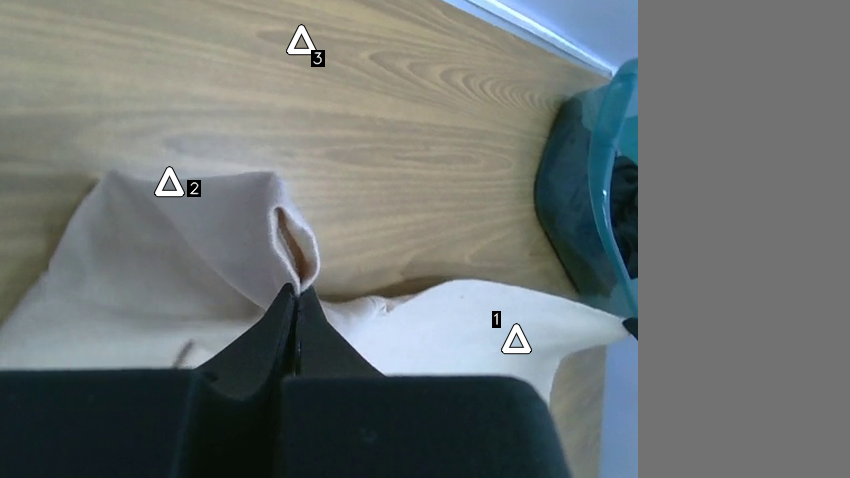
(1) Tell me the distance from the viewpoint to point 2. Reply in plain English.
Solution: That's 23.3 cm.
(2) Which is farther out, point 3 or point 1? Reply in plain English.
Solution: Probably point 1.
